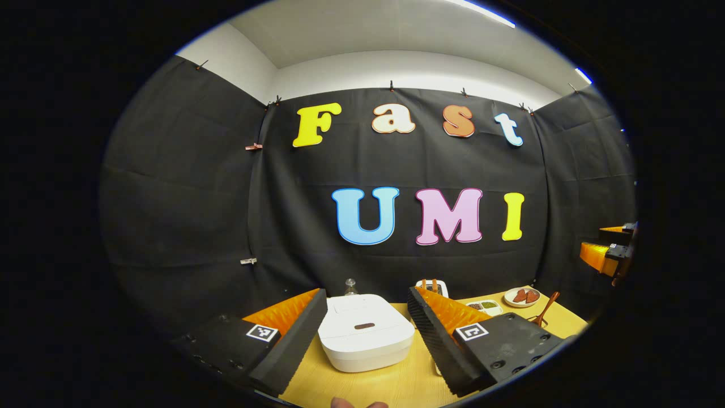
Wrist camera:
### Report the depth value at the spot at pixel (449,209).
Around 81 cm.

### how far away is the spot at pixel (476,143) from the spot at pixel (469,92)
It comes to 50 cm.

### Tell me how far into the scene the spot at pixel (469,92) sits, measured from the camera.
It's 83 cm away.

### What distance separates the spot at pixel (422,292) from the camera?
The spot at pixel (422,292) sits about 12 cm away.

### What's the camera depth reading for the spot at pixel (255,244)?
87 cm, roughly.

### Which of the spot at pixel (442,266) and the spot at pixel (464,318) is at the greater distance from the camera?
The spot at pixel (442,266) is farther.

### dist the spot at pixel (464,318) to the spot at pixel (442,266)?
They're about 84 cm apart.

